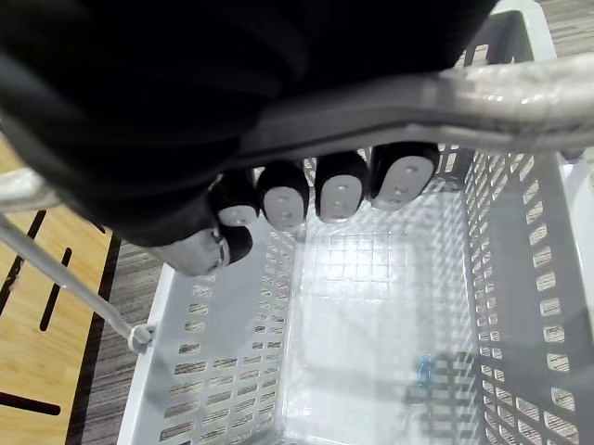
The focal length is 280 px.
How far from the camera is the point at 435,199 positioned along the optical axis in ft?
1.179

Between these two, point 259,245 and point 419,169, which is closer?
point 419,169

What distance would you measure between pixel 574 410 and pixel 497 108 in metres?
0.176

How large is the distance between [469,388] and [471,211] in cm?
19.1

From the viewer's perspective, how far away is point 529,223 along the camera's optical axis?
0.186 m

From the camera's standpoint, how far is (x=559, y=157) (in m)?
0.150

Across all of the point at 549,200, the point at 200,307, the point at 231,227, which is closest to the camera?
the point at 231,227

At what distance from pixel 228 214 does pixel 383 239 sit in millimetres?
310

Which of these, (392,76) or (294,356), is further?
(294,356)

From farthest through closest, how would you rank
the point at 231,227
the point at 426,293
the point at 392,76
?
the point at 426,293 → the point at 231,227 → the point at 392,76

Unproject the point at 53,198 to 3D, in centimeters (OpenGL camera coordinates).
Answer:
(-7.3, 1.0, -8.6)

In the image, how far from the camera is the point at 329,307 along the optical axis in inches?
14.19

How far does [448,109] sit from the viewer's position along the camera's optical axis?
0.197ft

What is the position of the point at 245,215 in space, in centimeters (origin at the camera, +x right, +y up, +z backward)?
(-1.5, 0.6, -9.7)

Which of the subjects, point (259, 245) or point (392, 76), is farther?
point (259, 245)

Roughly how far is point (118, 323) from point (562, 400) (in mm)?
279

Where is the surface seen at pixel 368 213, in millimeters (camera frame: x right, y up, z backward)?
(108, 26, -384)

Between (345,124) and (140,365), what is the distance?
0.687ft

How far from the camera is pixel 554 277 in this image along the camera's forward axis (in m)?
0.161

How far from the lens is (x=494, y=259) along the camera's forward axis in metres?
0.251

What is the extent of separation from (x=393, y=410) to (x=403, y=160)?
327 mm

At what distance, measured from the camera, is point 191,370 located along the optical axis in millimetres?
226

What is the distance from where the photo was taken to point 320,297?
0.367 meters
